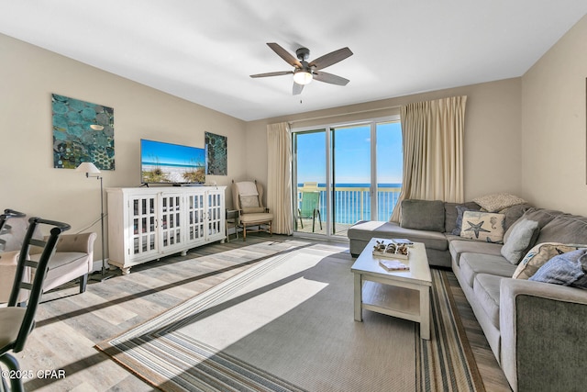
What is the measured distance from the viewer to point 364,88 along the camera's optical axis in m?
3.58

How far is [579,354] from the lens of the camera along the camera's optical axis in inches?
40.7

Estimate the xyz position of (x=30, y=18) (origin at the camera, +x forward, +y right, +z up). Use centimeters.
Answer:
(205, -231, 156)

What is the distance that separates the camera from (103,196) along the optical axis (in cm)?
299

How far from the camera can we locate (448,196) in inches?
140

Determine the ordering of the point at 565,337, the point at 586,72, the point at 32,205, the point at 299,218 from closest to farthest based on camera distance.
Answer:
the point at 565,337 < the point at 586,72 < the point at 32,205 < the point at 299,218

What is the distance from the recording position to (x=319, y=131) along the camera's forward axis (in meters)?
4.74

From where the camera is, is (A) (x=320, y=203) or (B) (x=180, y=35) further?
(A) (x=320, y=203)

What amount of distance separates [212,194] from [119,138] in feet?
4.97

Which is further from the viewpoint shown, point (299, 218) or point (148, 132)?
point (299, 218)

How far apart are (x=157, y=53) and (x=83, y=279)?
251 cm

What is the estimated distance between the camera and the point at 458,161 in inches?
137

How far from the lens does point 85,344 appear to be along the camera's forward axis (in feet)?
5.24

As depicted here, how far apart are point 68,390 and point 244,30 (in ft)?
9.44

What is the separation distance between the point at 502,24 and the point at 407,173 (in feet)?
6.76

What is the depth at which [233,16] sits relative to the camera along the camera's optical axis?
6.69 ft

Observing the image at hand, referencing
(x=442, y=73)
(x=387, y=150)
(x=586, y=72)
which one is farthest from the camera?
(x=387, y=150)

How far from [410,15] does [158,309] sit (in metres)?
3.37

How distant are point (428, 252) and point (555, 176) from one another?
1.50 meters

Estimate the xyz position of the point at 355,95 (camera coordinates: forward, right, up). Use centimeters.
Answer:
(384, 102, 166)

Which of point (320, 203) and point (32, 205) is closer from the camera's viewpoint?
point (32, 205)

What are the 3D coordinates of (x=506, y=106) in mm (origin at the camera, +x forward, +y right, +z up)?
(3260, 2981, 1244)

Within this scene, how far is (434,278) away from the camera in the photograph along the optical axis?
8.83 feet
